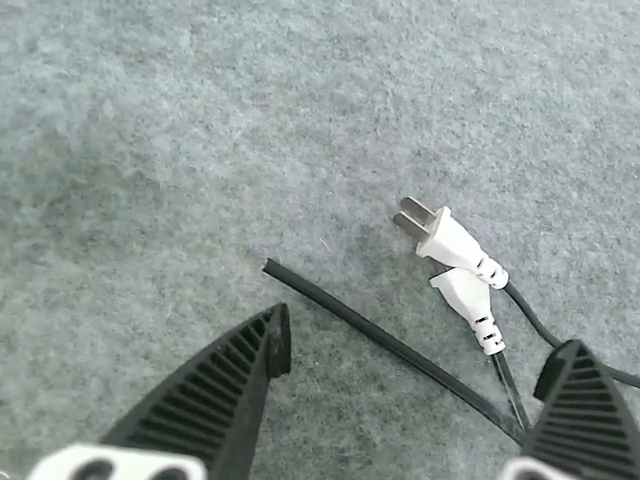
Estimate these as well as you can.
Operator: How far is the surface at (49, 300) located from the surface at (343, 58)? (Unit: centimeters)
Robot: 15.4
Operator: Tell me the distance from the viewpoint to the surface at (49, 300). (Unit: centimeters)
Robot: 13.8
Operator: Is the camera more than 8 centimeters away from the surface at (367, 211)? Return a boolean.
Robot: True
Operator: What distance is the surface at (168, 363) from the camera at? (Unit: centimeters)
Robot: 14.2
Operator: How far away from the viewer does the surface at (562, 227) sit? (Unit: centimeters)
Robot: 21.5
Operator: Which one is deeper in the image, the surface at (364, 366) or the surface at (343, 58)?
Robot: surface at (343, 58)
